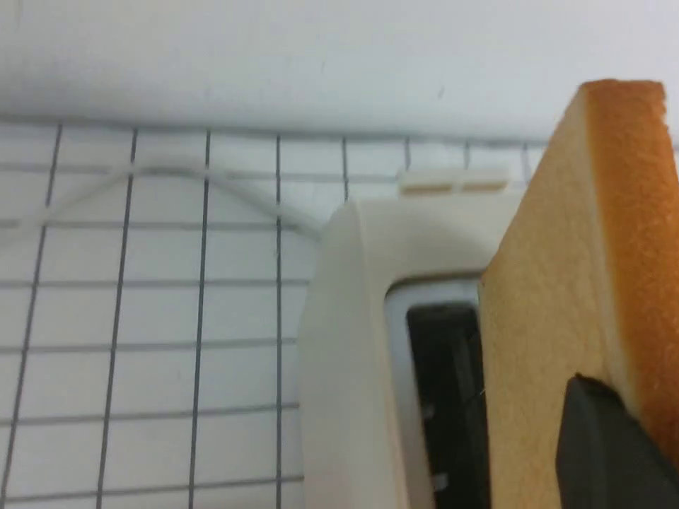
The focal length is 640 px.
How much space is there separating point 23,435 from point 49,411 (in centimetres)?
1.7

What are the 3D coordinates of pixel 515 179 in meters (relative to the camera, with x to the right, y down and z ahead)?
(0.138, -0.059, 0.495)

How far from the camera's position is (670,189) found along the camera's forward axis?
102 millimetres

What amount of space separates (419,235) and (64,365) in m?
0.239

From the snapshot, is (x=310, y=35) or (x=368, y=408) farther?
(x=310, y=35)

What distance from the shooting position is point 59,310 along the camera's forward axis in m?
0.394

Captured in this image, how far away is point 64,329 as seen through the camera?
389 millimetres

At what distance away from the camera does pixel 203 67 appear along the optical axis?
1.413ft

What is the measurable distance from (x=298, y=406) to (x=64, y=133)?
0.801 feet

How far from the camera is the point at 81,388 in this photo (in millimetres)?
376

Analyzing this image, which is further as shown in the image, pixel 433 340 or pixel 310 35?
pixel 310 35

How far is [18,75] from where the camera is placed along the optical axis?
1.413 ft

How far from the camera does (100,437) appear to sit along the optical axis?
36.5cm

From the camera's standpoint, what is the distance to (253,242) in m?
0.432

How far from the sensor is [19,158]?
0.435 metres

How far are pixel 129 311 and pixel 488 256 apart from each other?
9.46 inches

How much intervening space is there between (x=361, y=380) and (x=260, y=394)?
6.26 inches

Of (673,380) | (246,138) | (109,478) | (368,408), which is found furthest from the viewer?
(246,138)

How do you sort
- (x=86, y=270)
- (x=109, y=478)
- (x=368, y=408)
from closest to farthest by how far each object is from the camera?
(x=368, y=408) → (x=109, y=478) → (x=86, y=270)

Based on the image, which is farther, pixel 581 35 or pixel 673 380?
pixel 581 35

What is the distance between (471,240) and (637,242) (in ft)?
0.502

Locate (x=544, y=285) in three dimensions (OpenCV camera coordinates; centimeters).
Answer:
(4.4, 0.7, 13.5)

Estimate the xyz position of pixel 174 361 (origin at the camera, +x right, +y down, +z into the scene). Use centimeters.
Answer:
(-9.8, 6.4, 38.9)
